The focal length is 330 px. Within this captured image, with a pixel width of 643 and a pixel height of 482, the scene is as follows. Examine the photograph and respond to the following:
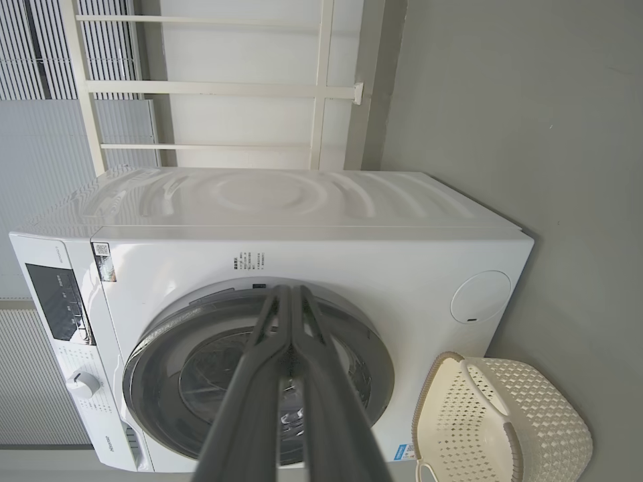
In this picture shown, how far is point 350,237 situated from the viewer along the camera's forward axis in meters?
0.48

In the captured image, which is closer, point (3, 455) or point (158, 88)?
point (158, 88)

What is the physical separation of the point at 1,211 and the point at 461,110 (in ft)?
5.19

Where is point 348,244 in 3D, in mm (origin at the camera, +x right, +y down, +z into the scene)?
(38, 4, 478)

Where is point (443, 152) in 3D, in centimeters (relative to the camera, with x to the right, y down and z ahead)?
(29.7, -21.8, 84.4)

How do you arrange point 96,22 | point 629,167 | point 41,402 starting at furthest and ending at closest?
point 41,402 > point 96,22 > point 629,167

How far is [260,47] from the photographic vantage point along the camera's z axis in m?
1.04

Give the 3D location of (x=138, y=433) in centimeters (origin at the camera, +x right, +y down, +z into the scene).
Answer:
(-35.3, 37.7, 59.6)

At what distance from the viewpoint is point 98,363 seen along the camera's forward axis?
517mm

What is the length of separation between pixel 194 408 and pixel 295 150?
2.847ft

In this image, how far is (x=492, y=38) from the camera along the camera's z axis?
65.4 cm

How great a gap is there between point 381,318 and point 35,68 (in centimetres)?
131.8

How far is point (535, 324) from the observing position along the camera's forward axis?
0.57m

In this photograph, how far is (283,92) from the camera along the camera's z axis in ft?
3.45

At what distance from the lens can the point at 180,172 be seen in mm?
696

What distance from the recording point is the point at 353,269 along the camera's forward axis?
50.1 centimetres

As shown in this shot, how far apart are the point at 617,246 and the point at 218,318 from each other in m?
0.52

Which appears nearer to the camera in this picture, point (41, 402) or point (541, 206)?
point (541, 206)

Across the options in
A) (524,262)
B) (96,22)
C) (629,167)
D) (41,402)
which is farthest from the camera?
(41,402)

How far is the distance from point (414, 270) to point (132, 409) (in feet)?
1.68

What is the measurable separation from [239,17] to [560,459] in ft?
4.12

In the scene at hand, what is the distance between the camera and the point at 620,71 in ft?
1.39

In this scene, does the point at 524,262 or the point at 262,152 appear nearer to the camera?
the point at 524,262
